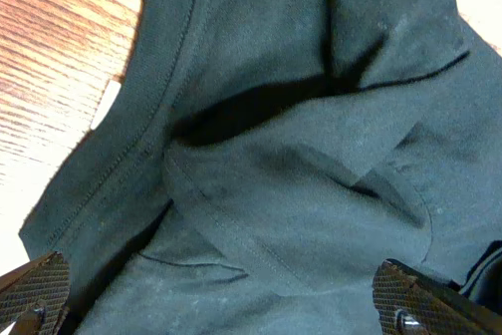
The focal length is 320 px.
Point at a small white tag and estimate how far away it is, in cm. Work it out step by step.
Location: (110, 94)
Edge pixels: (94, 130), (116, 80)
Size in pixels = sqrt((116 - 94)^2 + (130 - 80)^2) = 55 px
True size: about 2.6 cm
Depth = focal length * true size / size in pixels = 320 * 2.6 / 55 = 15.1 cm
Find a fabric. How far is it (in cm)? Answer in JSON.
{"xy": [312, 147], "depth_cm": 15.1}
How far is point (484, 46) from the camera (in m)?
0.16
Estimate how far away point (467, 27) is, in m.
0.15
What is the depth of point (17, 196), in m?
0.16
